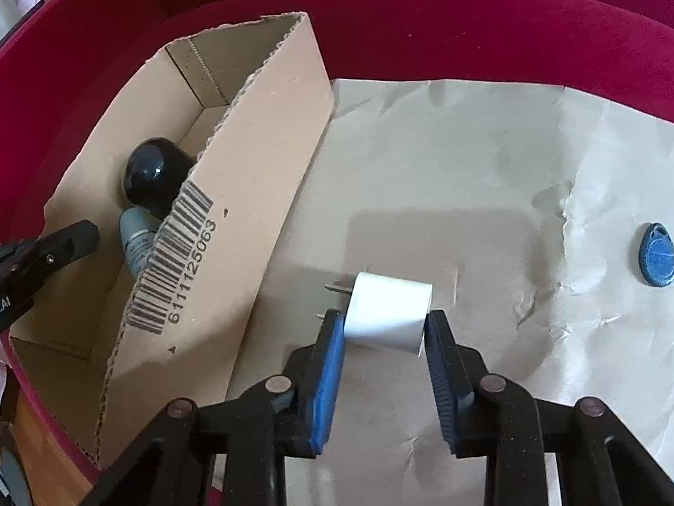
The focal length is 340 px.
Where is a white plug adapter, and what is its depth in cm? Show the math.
Position in the image: (388, 312)
Opposite edges: (369, 346), (382, 275)
Size in the image = sqrt((382 - 369)^2 + (346 - 275)^2) = 72 px
Actual size: about 2.6 cm
Depth = focal length * actual size / size in the image = 340 * 2.6 / 72 = 12.3 cm
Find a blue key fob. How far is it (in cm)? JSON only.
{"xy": [657, 256], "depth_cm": 12.8}
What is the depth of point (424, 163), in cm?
16.8
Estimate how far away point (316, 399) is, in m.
0.075
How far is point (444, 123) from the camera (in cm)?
17.5
